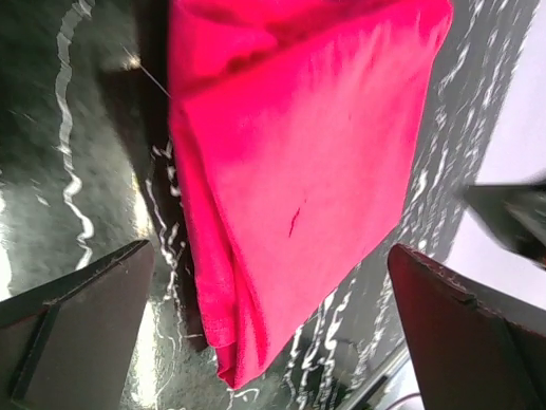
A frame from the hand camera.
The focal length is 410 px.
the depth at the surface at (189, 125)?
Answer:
163 millimetres
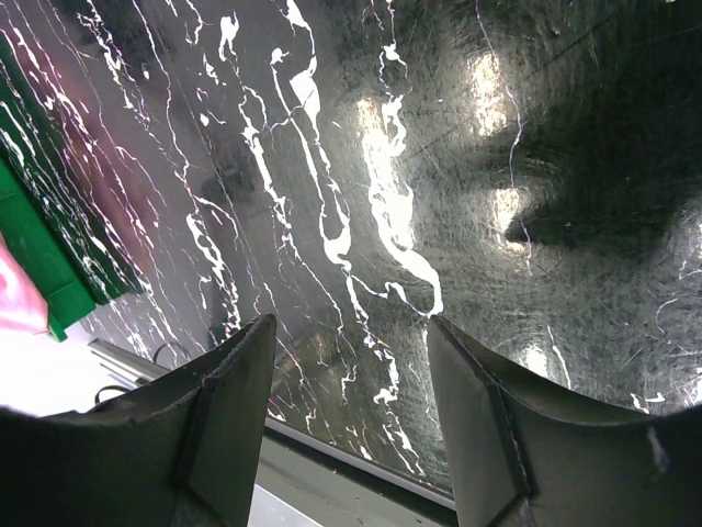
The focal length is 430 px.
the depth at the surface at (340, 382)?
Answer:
288 millimetres
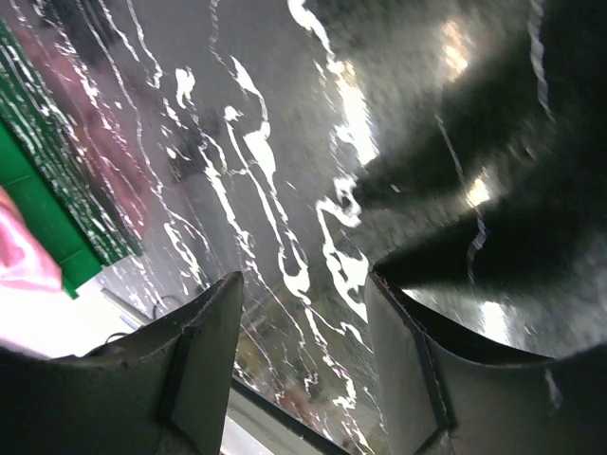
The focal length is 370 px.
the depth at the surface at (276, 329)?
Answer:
249 millimetres
